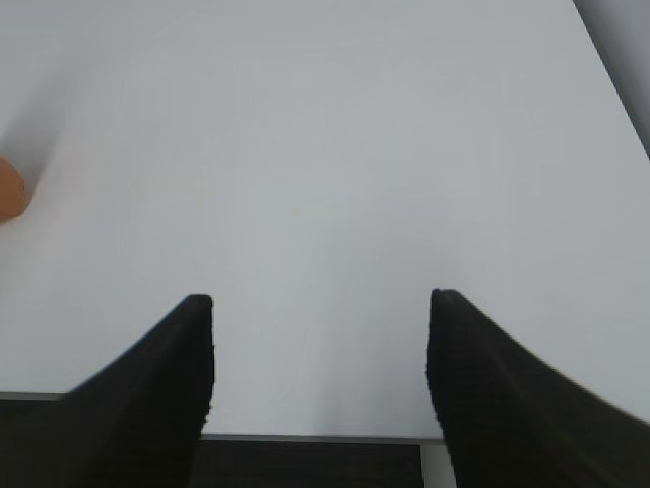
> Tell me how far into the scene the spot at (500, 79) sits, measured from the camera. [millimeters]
515
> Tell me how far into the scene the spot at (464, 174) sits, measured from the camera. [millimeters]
445
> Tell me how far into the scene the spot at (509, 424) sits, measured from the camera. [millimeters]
75
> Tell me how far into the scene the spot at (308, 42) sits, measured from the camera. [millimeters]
570
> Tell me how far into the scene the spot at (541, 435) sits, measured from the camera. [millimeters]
65
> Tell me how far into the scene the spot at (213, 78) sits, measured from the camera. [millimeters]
539
